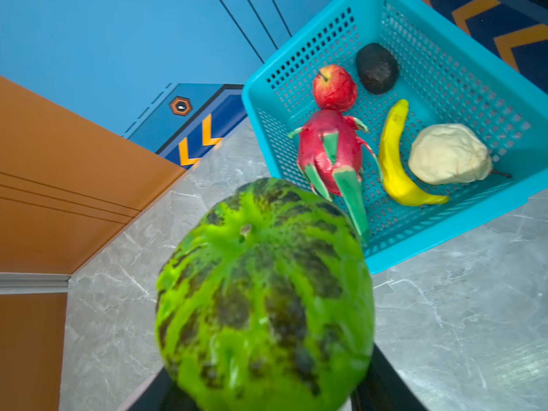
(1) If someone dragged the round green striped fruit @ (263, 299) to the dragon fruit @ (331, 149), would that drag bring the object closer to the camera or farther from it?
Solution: farther
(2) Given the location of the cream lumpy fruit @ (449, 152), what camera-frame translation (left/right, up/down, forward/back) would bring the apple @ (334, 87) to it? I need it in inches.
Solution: right: 4.0, down: 4.5, back: 4.2
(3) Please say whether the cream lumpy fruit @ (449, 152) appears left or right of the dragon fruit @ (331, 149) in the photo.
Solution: right
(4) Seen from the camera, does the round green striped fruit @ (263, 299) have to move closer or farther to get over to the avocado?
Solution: farther
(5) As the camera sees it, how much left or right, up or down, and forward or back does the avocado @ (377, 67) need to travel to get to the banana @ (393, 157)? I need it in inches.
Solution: right: 0.4, down: 5.1, back: 1.0
